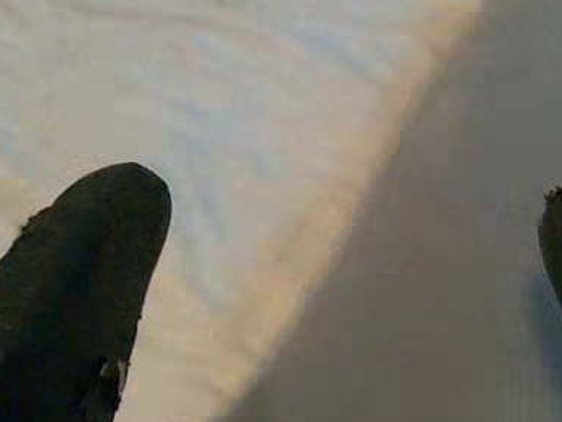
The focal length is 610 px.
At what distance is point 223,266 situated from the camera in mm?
318

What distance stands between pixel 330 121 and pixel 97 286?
0.321 metres

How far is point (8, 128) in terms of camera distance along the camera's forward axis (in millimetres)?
422

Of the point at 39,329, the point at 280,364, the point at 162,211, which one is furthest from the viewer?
the point at 280,364

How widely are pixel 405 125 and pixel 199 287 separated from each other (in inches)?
6.35

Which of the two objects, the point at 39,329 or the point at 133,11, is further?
the point at 133,11

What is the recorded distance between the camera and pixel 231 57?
44.6cm

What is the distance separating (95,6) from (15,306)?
0.513m

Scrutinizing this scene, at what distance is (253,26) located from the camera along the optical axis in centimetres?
47.0

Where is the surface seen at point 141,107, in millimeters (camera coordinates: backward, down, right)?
(-418, -72, -96)

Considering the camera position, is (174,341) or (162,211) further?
(174,341)

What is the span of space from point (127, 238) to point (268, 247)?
0.786ft

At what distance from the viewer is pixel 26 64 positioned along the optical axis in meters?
0.475

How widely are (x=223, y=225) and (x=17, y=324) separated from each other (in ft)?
0.898

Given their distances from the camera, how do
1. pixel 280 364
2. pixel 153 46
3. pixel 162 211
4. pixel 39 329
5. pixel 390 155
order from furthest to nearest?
1. pixel 153 46
2. pixel 390 155
3. pixel 280 364
4. pixel 162 211
5. pixel 39 329

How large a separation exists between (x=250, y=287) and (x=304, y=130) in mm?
120

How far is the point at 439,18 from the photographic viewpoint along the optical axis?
1.455ft

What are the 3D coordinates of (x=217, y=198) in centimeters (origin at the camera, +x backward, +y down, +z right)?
(-35.1, -0.8, -3.6)

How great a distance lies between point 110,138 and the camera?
39.9 cm

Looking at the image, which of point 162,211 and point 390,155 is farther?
point 390,155

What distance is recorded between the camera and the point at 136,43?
475 millimetres

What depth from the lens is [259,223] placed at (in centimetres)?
33.4

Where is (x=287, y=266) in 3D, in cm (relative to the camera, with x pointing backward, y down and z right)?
(-31.2, 2.8, 0.4)
